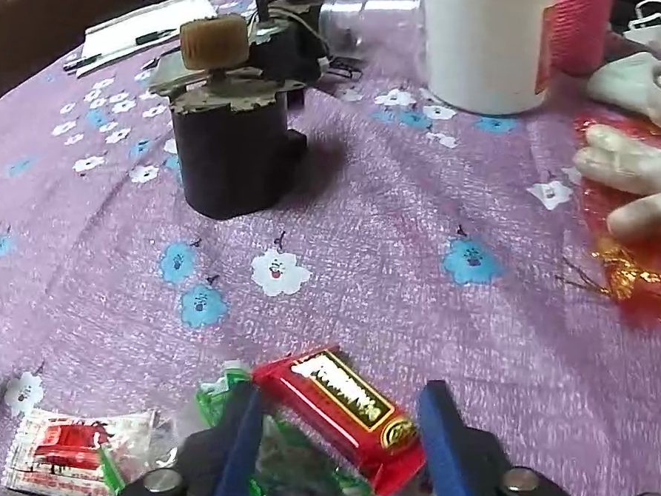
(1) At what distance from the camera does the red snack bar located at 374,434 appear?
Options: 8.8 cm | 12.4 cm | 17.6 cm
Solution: 12.4 cm
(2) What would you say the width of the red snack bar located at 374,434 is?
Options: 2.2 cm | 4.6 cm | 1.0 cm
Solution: 2.2 cm
